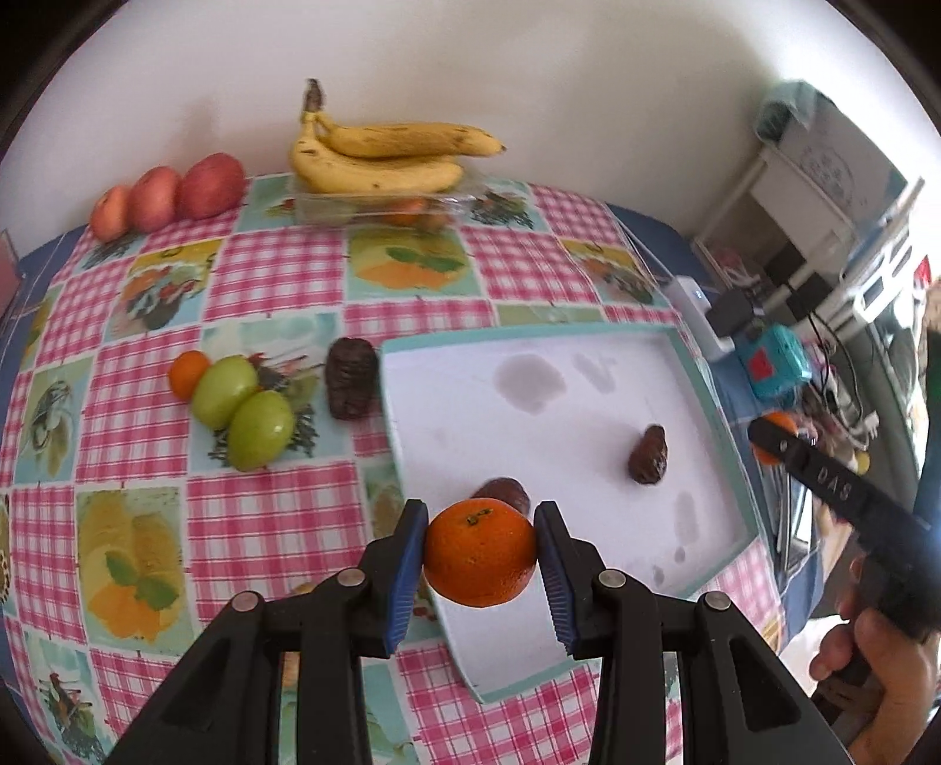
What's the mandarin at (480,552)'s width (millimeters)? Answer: 32 millimeters
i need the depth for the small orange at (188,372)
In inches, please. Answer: 7.2 inches
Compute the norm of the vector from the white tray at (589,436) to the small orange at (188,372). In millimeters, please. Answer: 297 millimeters
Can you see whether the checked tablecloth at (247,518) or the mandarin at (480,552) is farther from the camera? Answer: The checked tablecloth
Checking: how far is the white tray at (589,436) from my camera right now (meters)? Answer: 0.272 meters
